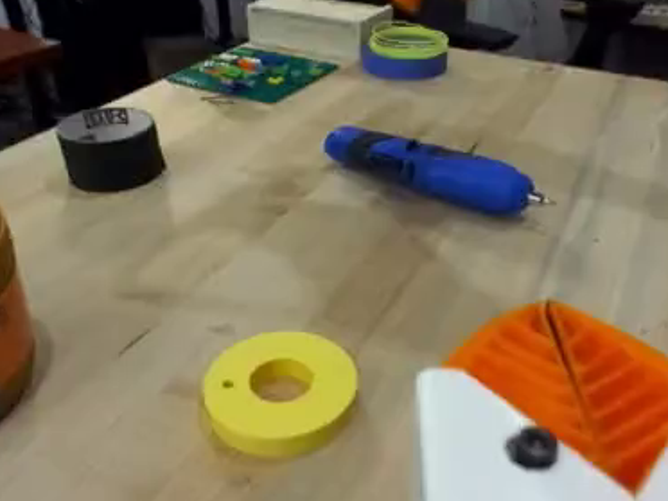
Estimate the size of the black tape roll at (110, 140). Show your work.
Real size ≈ 8.2 cm
Edge pixels: (65, 160), (157, 137)
Size in the image = √((157 − 65)² + (160 − 137)²) = 95 px
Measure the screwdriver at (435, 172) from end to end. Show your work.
Real size ≈ 21.8 cm
Edge pixels: (326, 145), (550, 201)
Size in the image = √((550 − 326)² + (201 − 145)²) = 231 px
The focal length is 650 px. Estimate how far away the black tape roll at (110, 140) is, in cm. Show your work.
Depth = focal length × real size / size in the image = 650 × 8.2 / 95 = 56.1 cm
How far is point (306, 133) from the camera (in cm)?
70.6
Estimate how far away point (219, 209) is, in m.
0.57
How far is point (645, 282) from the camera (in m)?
0.50
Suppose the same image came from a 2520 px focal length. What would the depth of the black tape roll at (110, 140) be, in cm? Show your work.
Depth = focal length × real size / size in the image = 2520 × 8.2 / 95 = 217.5 cm
